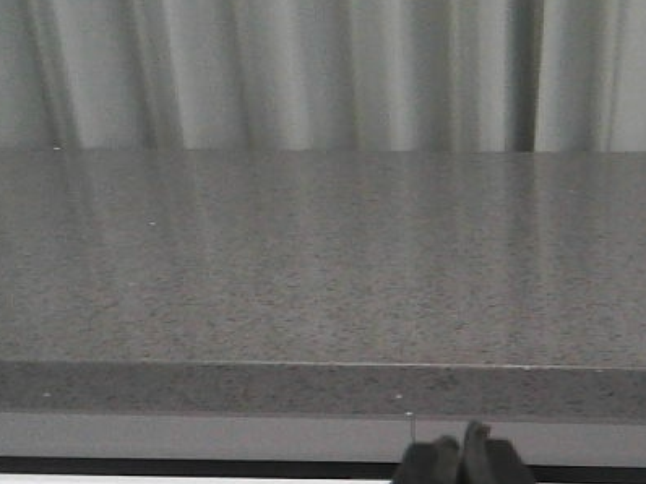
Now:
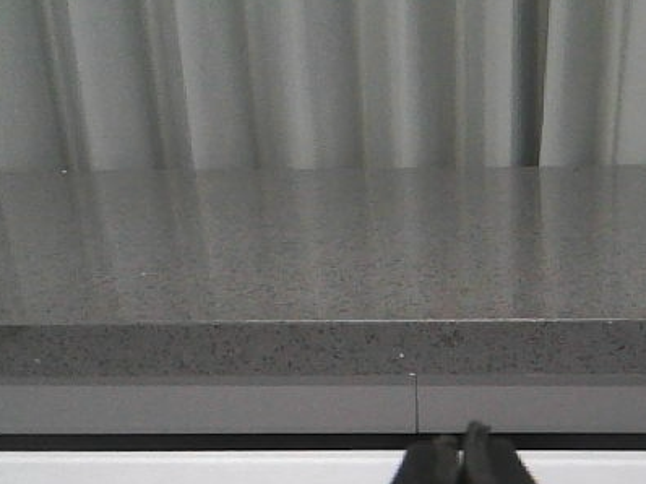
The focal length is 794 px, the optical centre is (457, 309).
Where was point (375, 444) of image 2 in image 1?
[375, 473]
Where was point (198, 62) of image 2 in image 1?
[188, 39]
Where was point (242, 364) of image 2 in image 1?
[245, 403]
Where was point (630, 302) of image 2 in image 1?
[622, 346]
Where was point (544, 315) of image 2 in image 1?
[538, 361]
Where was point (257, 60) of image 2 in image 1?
[248, 37]
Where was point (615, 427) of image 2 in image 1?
[604, 465]
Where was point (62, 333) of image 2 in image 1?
[69, 372]
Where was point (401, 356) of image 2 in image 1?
[398, 397]
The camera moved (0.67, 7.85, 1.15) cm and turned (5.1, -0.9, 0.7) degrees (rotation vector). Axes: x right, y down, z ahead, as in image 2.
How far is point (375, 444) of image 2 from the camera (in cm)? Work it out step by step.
In image 1: (375, 473)
Lens distortion: small
With the camera's turn undone = (375, 473) rotated by (-5.1, 0.9, -0.7) degrees = (388, 549)
Parallax in y = 549 - 444 = 105 px
Pixels from centre = 549 - 309 = 240 px
Depth = (focal length · move down - pixels from centre · move ahead) / parallax = (794 · 7.85 - 240 · 1.15) / 105 = (6232.9 - 276) / 105 = 5956.9 / 105 = 56.7 cm
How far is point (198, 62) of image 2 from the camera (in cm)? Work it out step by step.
In image 1: (188, 39)
Lens distortion: small
With the camera's turn undone = (188, 39) rotated by (-5.1, 0.9, -0.7) degrees = (206, 120)
Parallax in y = 120 - 62 = 58 px
Pixels from centre = 120 - 309 = -189 px
Depth = (focal length · move down - pixels from centre · move ahead) / parallax = (794 · 7.85 - (-189) · 1.15) / 58 = (6232.9 - (-217.35)) / 58 = 6450.25 / 58 = 111.2 cm
